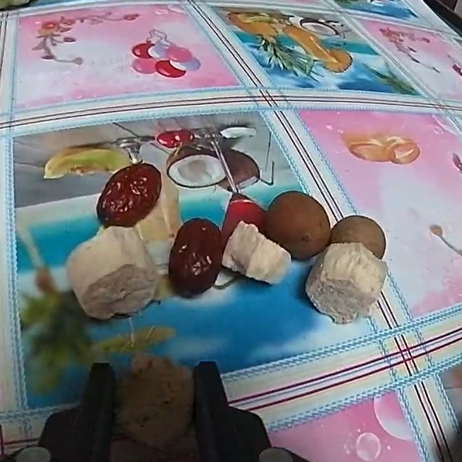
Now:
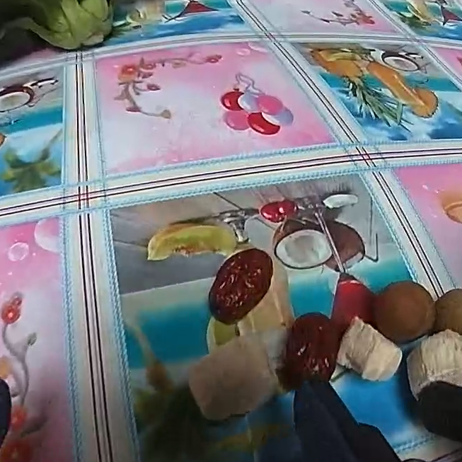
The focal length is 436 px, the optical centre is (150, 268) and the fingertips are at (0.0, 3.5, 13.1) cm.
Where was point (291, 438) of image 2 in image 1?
[173, 343]
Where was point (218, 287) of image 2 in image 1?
[104, 194]
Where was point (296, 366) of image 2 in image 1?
[178, 264]
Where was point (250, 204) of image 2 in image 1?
[147, 132]
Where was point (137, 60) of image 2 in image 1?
[58, 17]
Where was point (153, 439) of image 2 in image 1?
[36, 339]
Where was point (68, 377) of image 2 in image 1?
out of view
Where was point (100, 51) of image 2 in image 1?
[25, 10]
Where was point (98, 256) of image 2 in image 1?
out of view
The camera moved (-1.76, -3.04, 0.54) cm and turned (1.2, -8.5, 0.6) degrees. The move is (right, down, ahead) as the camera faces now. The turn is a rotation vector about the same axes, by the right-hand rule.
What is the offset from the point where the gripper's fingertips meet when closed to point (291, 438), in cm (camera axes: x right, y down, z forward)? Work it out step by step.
Same point in image 1: (173, 343)
Lens distortion: too large to triangulate
Depth by eye ≈ 13.4 cm
Right of the camera ≈ 4.8 cm
Down from the camera ≈ 5.7 cm
Offset = (right, down, depth) - fingertips = (4.8, 5.7, 13.4) - (0.0, 3.5, 13.1) = (4.8, 2.2, 0.3) cm
Between the fingers? no
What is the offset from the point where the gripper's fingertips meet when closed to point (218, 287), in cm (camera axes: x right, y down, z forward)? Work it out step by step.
Same point in image 1: (104, 194)
Lens distortion: small
With the camera's turn undone = (104, 194) rotated by (-1.2, 8.5, -0.6) degrees = (168, 204)
Disparity in y = 204 - 287 = -83 px
Pixels from centre = 204 - 268 = -64 px
Depth = (focal length * move down - pixels from centre * move ahead) / disparity = (436 * (-3.04) - (-64) * 0.54) / (-83) = (-1325.44 - (-34.56)) / (-83) = -1290.88 / (-83) = 15.6 cm
Right of the camera = (x - centre x) * depth / focal length = (218 - 150) * 15.6 / 436 = 2.4 cm
Down from the camera = (y - centre y) * depth / focal length = (287 - 268) * 15.6 / 436 = 0.7 cm
Offset = (right, down, depth) - fingertips = (2.4, 0.7, 15.6) - (0.0, 3.5, 13.1) = (2.4, -2.8, 2.5) cm
Between the fingers? no
